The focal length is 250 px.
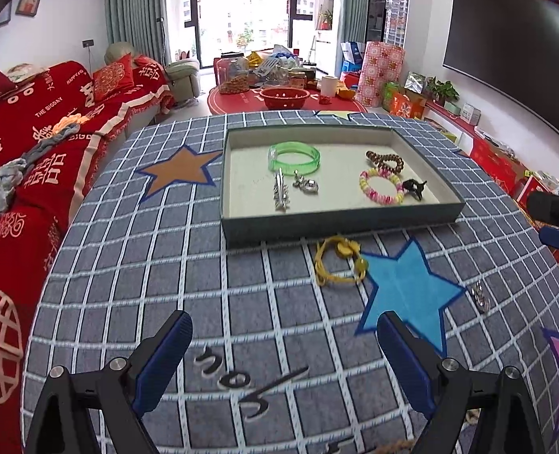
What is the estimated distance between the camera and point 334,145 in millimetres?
381

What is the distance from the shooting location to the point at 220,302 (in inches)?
7.51

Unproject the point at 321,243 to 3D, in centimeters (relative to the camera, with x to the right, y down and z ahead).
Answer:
(4.1, 1.6, 23.5)

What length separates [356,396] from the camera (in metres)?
0.136

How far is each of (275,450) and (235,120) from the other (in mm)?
526

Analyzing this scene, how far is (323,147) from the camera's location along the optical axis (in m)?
0.373

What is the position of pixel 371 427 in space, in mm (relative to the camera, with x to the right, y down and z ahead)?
(63, 136, 117)

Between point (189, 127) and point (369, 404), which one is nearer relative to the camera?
point (369, 404)

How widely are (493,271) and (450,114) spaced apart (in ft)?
7.064

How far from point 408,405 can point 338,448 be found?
6.0 cm

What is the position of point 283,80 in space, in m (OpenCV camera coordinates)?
(0.016, -0.752, 1.098)

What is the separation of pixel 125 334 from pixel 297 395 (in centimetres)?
14.8

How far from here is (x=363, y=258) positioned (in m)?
0.224

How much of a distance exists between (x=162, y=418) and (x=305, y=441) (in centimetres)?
10.1

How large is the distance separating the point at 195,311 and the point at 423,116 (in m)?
2.474

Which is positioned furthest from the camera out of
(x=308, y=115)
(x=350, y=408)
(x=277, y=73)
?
(x=277, y=73)

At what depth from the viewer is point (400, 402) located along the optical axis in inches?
5.03

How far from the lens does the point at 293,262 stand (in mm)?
220

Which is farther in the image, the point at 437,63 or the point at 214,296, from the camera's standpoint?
the point at 437,63

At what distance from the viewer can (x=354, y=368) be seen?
15.1 centimetres

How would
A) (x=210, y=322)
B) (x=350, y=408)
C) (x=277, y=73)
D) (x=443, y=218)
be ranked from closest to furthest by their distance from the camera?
(x=350, y=408)
(x=210, y=322)
(x=443, y=218)
(x=277, y=73)

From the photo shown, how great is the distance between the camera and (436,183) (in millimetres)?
296

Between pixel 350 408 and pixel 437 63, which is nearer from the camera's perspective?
pixel 350 408
